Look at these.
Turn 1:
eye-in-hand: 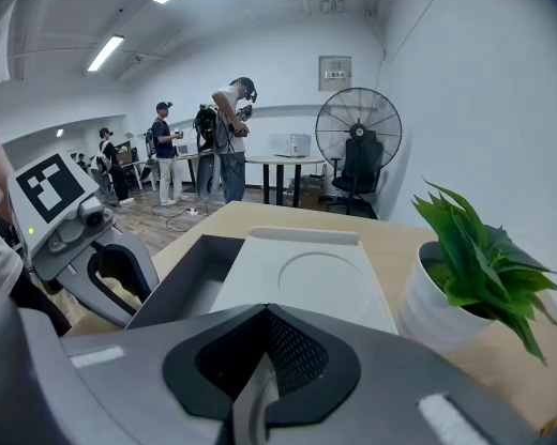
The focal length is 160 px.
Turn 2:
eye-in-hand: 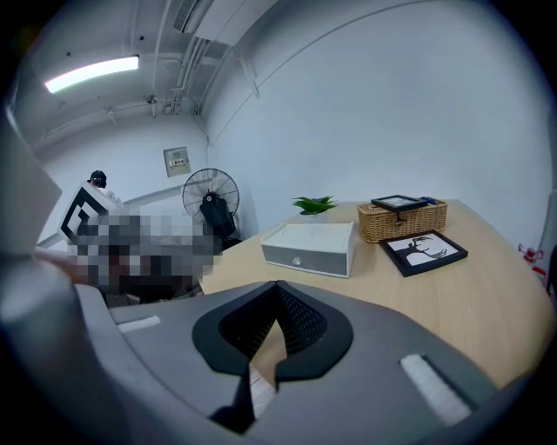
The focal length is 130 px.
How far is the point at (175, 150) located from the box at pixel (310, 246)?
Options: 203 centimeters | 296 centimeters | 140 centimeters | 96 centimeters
296 centimeters
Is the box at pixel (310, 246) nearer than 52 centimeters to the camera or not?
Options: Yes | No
Yes
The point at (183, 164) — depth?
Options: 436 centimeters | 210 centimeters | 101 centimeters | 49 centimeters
210 centimeters
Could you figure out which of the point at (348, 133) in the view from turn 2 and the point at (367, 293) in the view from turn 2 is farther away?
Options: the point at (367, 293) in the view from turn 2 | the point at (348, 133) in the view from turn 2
the point at (348, 133) in the view from turn 2
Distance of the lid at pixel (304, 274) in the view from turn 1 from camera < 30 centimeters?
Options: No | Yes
Yes
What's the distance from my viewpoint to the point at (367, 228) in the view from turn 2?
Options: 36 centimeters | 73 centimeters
36 centimeters
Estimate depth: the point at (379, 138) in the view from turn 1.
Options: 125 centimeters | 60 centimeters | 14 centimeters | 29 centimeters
125 centimeters
